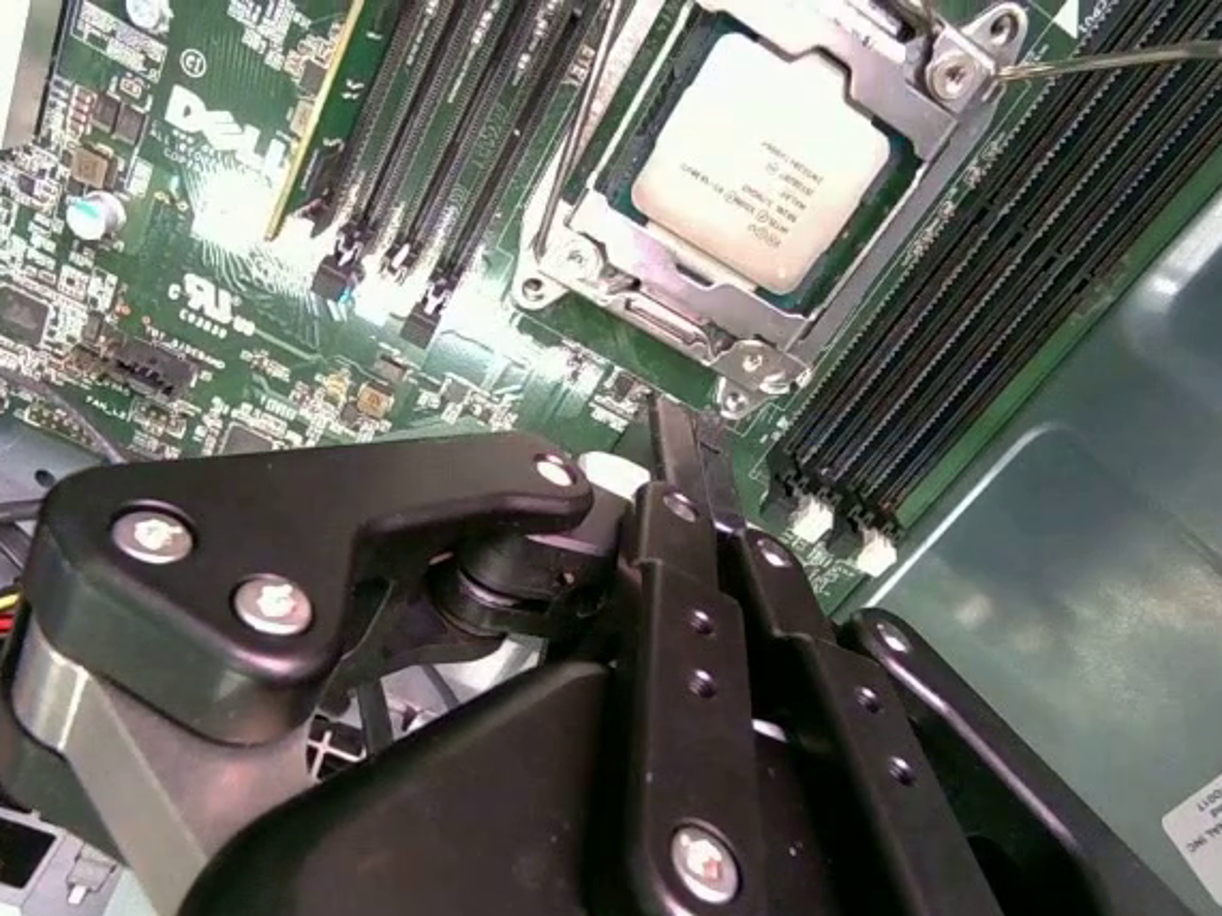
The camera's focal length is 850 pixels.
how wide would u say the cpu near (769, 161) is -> 43mm
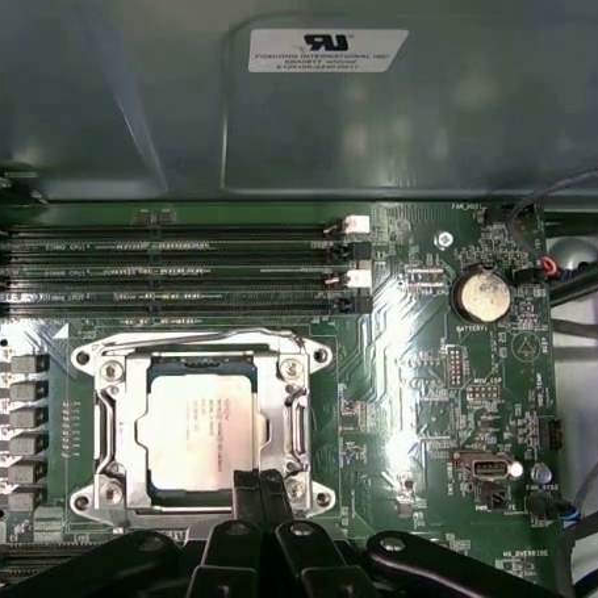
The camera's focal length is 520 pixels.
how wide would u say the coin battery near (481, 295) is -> 24mm
